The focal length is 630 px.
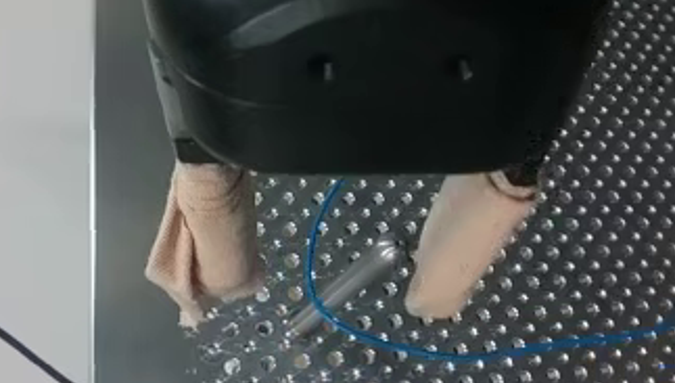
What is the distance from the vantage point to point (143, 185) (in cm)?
37.1

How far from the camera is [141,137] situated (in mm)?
383

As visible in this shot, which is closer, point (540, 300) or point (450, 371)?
point (450, 371)

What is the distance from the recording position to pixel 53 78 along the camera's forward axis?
50.5 centimetres

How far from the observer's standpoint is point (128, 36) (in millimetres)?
407

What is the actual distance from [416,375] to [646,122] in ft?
0.918

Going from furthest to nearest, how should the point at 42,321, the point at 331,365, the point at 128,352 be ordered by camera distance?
the point at 42,321 → the point at 331,365 → the point at 128,352

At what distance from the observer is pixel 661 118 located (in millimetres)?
511

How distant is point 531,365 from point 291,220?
175 mm

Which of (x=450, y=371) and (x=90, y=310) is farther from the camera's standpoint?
(x=450, y=371)

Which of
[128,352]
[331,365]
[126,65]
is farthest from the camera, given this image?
[126,65]

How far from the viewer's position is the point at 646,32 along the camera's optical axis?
0.542 m

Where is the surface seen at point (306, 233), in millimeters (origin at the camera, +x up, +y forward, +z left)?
(-26, 388, 19)

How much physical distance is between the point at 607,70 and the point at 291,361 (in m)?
0.341

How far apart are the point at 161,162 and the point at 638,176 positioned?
0.342m

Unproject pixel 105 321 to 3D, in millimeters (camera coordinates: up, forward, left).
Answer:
(-70, 336, 126)

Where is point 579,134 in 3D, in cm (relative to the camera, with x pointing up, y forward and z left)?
(4.1, 48.1, -17.7)

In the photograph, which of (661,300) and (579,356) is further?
(661,300)

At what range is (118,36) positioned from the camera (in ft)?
1.329

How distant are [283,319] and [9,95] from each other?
29.8cm

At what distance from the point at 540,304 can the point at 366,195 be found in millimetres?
133

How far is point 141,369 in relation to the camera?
33.2 cm

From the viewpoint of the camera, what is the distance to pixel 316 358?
361mm
